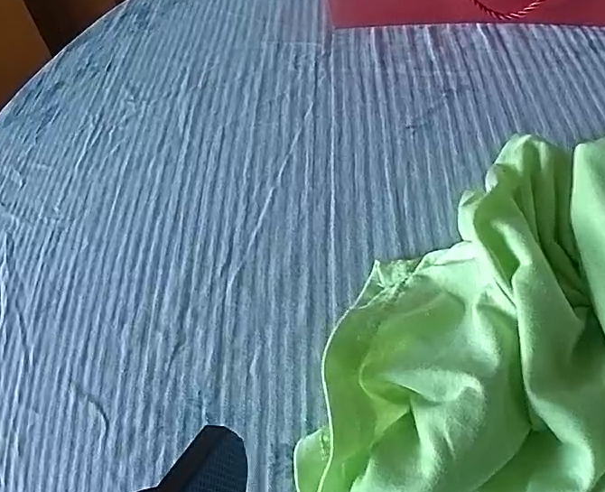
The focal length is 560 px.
The surface at <19, 263> lies at roughly forty-two centimetres from the camera.
The surface at <259, 201> lies at roughly thirty-eight centimetres from the camera.
The surface at <134, 154> lies at roughly forty-five centimetres from the camera.
The surface at <571, 342> lies at roughly twenty centimetres from the camera.
The surface at <453, 312> lies at roughly twenty-two centimetres from the camera.
